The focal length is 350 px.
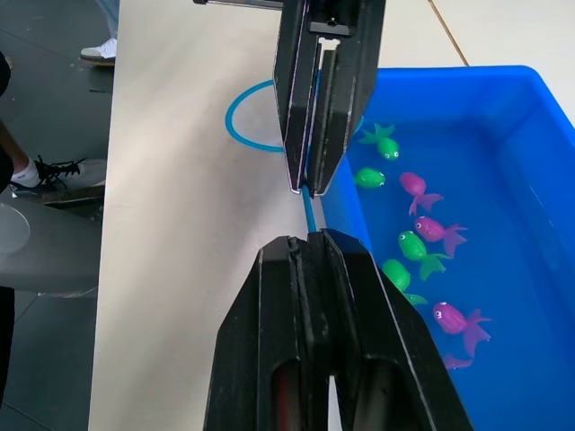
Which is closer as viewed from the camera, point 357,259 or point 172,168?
point 357,259

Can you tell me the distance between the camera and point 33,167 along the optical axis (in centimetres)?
94.2

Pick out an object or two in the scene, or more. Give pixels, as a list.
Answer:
- net [256,118]

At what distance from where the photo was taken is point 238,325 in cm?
6.4

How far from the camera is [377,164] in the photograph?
28.8cm

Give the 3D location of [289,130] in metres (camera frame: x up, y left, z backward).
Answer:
(0.026, -0.001, -0.112)

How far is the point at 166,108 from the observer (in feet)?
1.067

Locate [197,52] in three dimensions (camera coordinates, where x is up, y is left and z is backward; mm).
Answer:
(164, 92, -358)

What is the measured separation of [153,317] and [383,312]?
0.718ft

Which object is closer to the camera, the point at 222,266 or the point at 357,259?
the point at 357,259

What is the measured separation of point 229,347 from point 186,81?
1.086 ft

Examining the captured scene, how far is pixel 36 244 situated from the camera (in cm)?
36.1

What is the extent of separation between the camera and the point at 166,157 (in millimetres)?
301

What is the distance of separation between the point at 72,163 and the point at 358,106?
1064 millimetres

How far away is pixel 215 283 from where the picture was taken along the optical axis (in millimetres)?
256

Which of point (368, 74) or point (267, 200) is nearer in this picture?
point (368, 74)

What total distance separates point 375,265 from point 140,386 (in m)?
0.217

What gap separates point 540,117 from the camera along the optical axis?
0.887 feet
